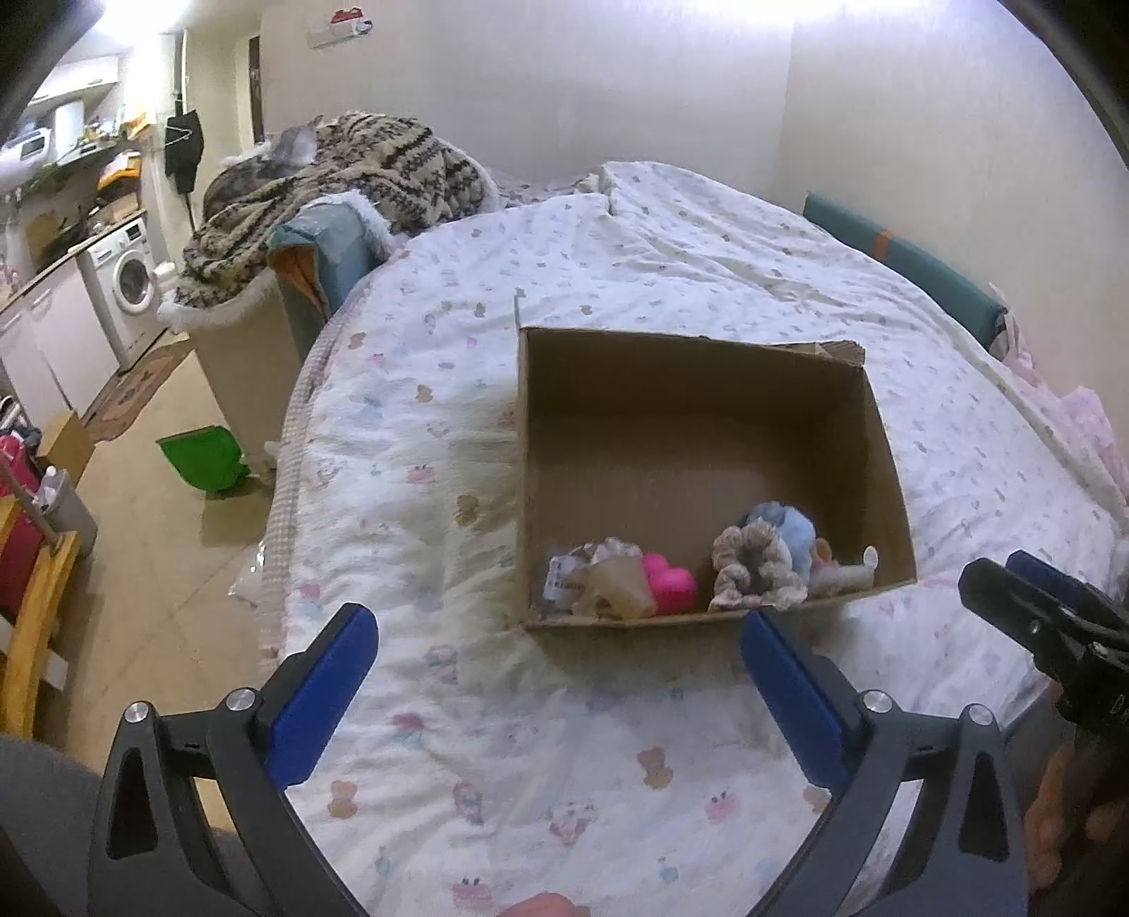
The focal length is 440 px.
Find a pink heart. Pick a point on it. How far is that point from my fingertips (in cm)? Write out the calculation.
Where the fingertips would meet: pixel (558, 592), depth: about 13.1 cm
Pink heart: pixel (671, 586), depth: about 28.0 cm
Forward = object depth - fingertip depth = 28.0 - 13.1 = 14.9 cm
Right of the fingertips: about 7.6 cm
Down from the fingertips: about 3.7 cm
Straight-line distance = sqrt(forward^2 + right^2 + down^2) = sqrt(14.9^2 + 7.6^2 + 3.7^2) = 17.1 cm
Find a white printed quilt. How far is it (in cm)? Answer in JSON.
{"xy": [565, 762], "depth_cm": 22.4}
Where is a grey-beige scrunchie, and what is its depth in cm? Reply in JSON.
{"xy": [752, 565], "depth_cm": 26.5}
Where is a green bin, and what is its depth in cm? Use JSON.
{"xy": [202, 459], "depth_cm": 82.3}
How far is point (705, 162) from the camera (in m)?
1.33
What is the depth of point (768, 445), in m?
0.37
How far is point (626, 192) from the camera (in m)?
1.10
